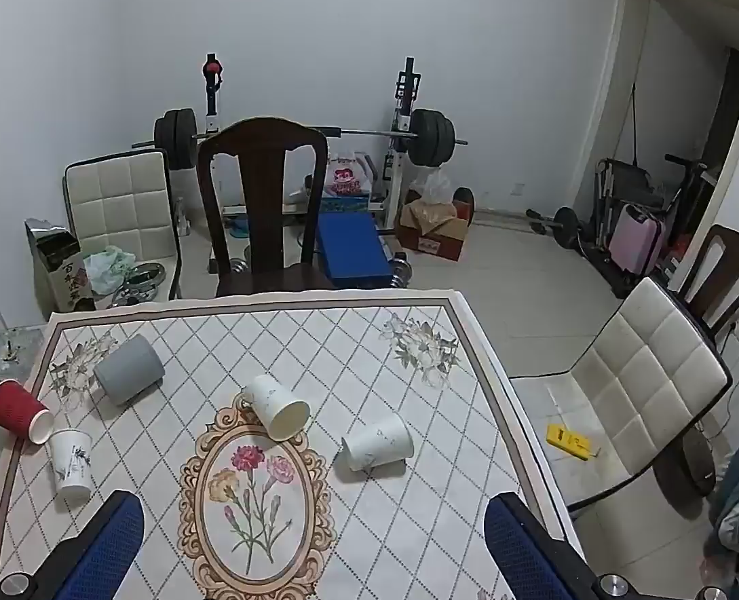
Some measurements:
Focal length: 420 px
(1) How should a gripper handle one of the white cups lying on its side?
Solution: It should grasp the cup gently around its sides, using light force so as not to crush it.
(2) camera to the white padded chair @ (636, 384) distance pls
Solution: 98.1 centimetres
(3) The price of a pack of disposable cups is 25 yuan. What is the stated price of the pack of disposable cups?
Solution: 25 yuan.
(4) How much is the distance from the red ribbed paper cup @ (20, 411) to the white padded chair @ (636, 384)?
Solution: 139.8 centimetres
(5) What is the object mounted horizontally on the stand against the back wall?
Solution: It is a barbell fitted with dark weight plates.
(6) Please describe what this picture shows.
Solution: The picture shows a room in which several cups rest on a table with a patterned covering, with chairs around it and exercise equipment in the background.
